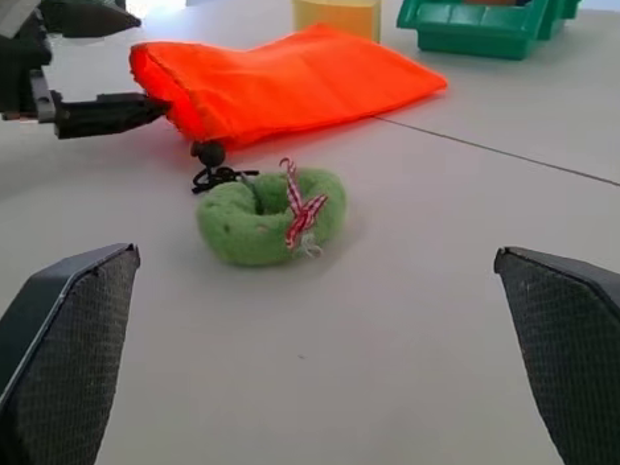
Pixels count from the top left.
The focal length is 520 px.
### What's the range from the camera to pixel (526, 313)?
Roughly 9.4 cm.

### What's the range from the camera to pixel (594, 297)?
Roughly 7.6 cm.

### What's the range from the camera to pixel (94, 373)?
Roughly 7.6 cm.

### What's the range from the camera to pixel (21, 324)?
Roughly 6.4 cm.

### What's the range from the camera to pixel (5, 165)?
Roughly 33.3 cm.

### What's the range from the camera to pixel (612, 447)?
Roughly 7.1 cm.

